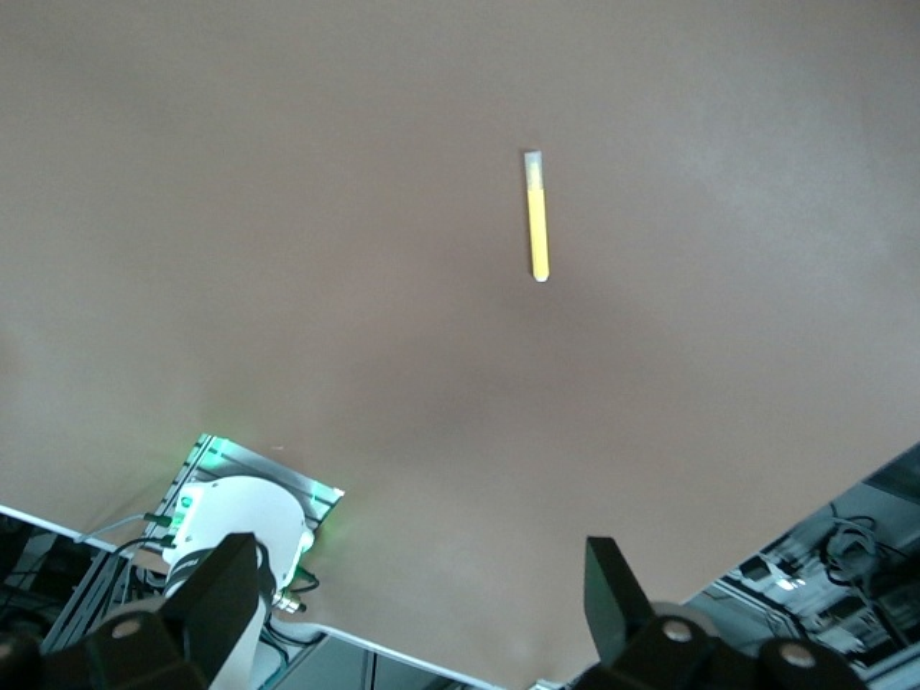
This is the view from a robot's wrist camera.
The side-to-side move that centers the gripper on the yellow pen at (536, 217) is 9 centimeters to the right.
Per the wrist feed, pointing the jaws at the yellow pen at (536, 217) needs a move up.
The camera is separated from the yellow pen at (536, 217) by 56 centimeters.
